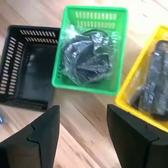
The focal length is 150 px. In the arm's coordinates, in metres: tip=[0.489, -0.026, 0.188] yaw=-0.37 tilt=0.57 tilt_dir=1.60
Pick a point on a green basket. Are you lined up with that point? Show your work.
Green basket: at (118, 56)
Going straight down, the gripper lands at: (100, 109)
Error right in the picture ≈ 0.035 m
Error up in the picture ≈ 0.090 m
Picture right, in the arm's axes = (cos(yaw), sin(yaw)) = (cos(-0.37), sin(-0.37)) = (0.932, -0.362)
Picture up, in the arm's axes = (-sin(yaw), cos(yaw)) = (0.362, 0.932)
Move = error right × picture right + error up × picture up = 0.035 × (0.932, -0.362) + 0.090 × (0.362, 0.932) = (0.065, 0.071) m
New position = tip + move = (0.489, -0.026) + (0.065, 0.071) = (0.554, 0.045) m
Distance to move = √(0.065² + 0.071²) = 0.096 m
Lined up (within 0.02 m)? 0.096 ≥ 0.02, so no
